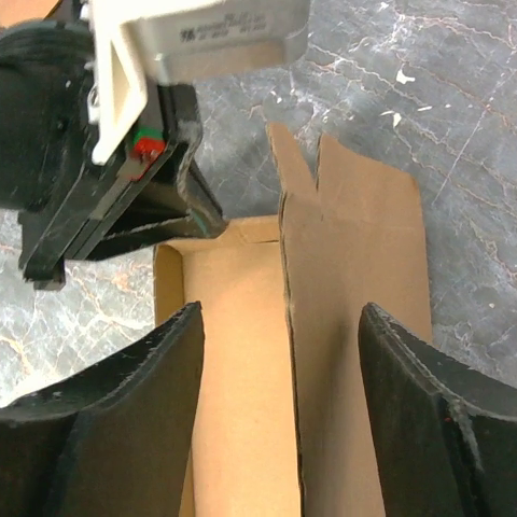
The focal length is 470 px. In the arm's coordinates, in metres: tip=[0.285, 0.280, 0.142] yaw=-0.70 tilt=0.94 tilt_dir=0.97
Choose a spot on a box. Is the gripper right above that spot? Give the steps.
Box: pixel (260, 390)
Where the gripper would land: (312, 297)
Error right in the image ~ -0.032 m
Error up in the image ~ -0.057 m
Image right, in the arm's axes = (cos(yaw), sin(yaw)) = (cos(-0.70), sin(-0.70)) = (0.765, -0.644)
Image up, in the arm's axes = (-sin(yaw), cos(yaw)) = (0.644, 0.765)
Move = error right * image right + error up * image up = -0.032 * (0.765, -0.644) + (-0.057) * (0.644, 0.765) = (-0.061, -0.023) m
New position = tip + move = (0.285, 0.280) + (-0.061, -0.023) = (0.224, 0.257) m
Length of the move = sqrt((-0.061)**2 + (-0.023)**2) = 0.065 m
Lined up (within 0.02 m)? 0.065 >= 0.02, so no
